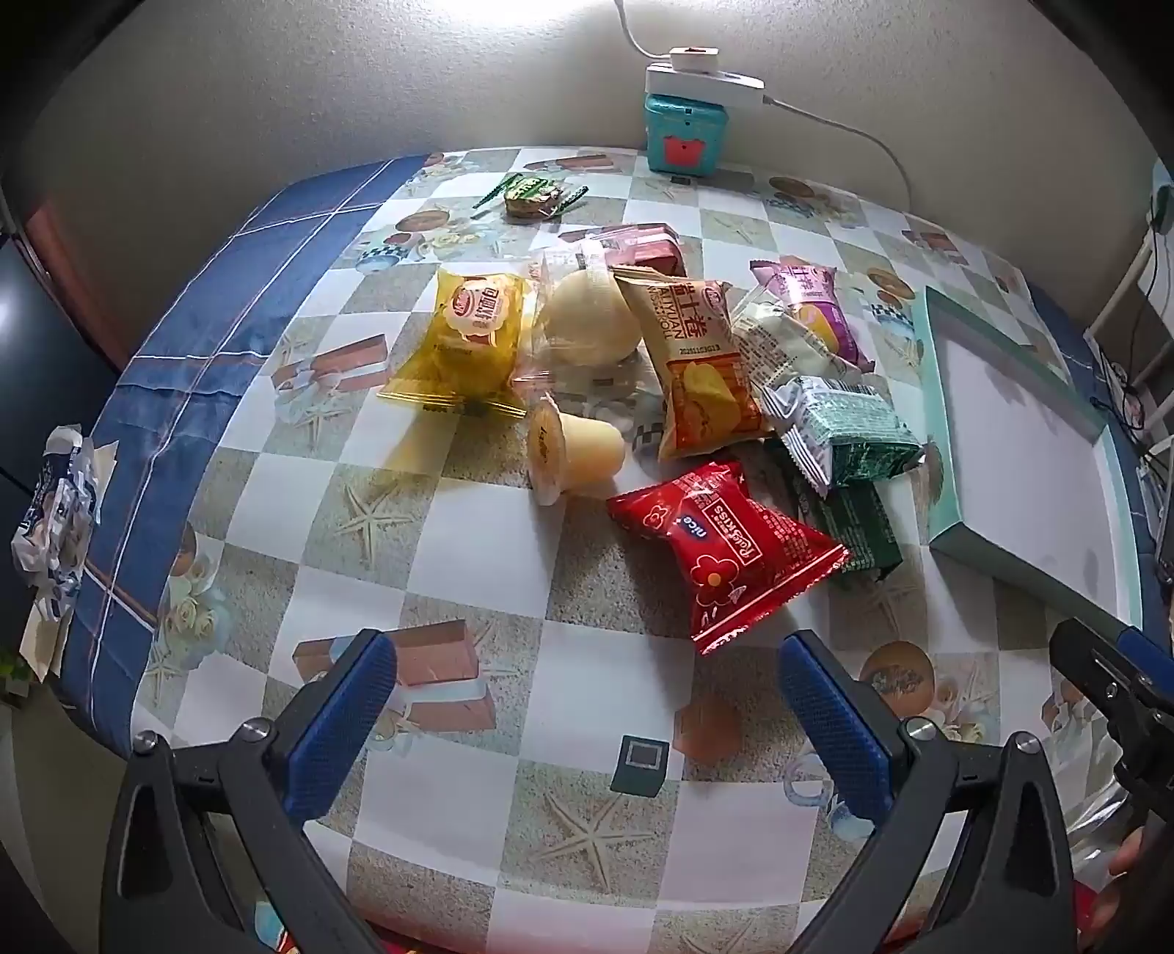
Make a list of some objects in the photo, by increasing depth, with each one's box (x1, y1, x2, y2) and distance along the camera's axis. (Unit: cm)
- red snack package: [607, 460, 850, 655], 15.7 cm
- dark green snack package: [764, 437, 903, 580], 18.2 cm
- yellow snack package: [612, 266, 769, 460], 20.3 cm
- yellow snack package: [379, 269, 525, 417], 21.0 cm
- purple snack package: [750, 257, 875, 372], 23.4 cm
- red snack package: [559, 223, 686, 277], 26.2 cm
- green wrapped candy: [473, 172, 588, 219], 31.3 cm
- teal plastic box: [645, 95, 728, 176], 32.8 cm

